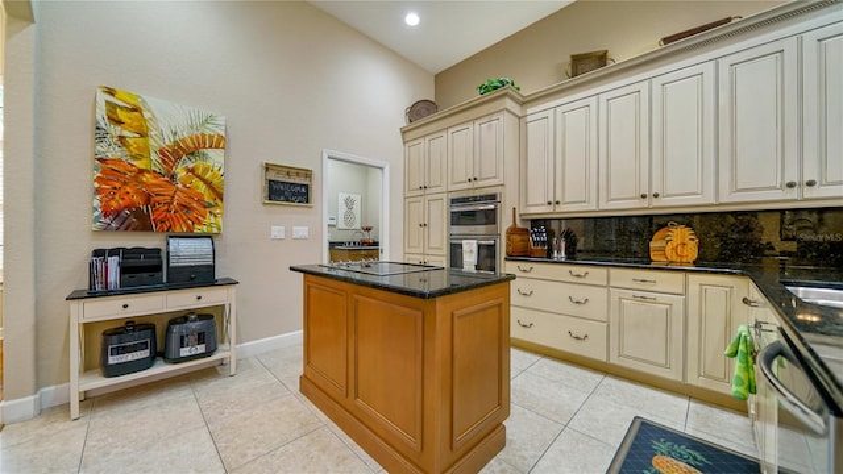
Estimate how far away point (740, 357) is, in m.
1.351
